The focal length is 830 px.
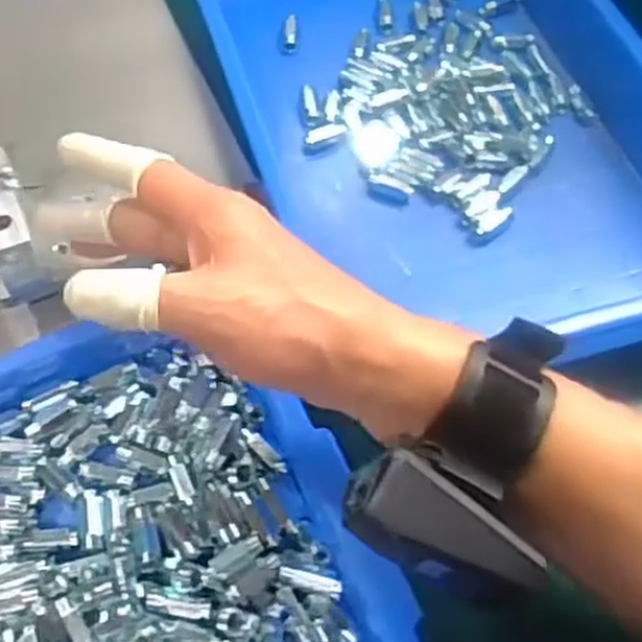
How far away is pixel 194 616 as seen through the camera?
379 mm

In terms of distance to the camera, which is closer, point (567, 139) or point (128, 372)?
point (128, 372)

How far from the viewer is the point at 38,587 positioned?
375 mm

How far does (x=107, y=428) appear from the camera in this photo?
0.422m

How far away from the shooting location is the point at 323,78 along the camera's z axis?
0.547 meters

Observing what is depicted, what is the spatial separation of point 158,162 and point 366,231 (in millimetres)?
179

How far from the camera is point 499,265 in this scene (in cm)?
49.1

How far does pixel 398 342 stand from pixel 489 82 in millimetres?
287

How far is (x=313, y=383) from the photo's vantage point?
314 mm

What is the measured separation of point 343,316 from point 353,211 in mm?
202

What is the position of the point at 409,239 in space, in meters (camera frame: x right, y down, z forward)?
(0.052, -0.049, 0.493)

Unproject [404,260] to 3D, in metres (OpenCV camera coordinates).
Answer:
(0.048, -0.036, 0.486)

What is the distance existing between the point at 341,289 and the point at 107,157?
119 mm

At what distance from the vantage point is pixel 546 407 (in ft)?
1.029

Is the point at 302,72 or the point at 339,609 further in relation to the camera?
the point at 302,72

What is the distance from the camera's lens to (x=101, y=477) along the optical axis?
41.5cm

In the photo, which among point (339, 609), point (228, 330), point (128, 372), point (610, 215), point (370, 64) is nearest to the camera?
point (228, 330)

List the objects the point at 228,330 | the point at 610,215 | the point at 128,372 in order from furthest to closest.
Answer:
the point at 610,215, the point at 128,372, the point at 228,330

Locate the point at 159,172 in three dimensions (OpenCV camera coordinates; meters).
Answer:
(-0.068, -0.062, 0.340)

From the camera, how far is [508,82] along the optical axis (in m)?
0.533

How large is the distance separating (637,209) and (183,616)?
33.6 cm

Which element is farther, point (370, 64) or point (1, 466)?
point (370, 64)

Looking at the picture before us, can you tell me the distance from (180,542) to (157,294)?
0.464 feet
